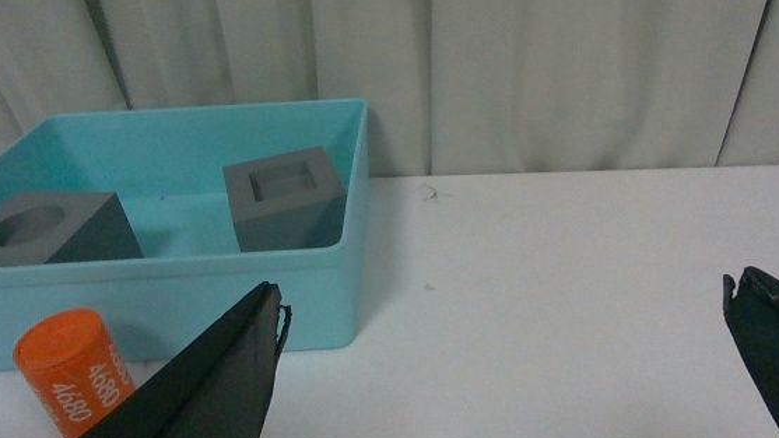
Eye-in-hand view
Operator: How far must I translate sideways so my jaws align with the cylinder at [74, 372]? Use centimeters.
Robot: 22.0cm left
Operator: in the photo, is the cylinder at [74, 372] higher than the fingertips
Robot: No
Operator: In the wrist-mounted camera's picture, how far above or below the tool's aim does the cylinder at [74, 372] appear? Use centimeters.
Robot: 19.6cm down
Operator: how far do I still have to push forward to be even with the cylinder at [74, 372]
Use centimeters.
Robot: About 13.9cm
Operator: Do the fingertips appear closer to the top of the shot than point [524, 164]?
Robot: No
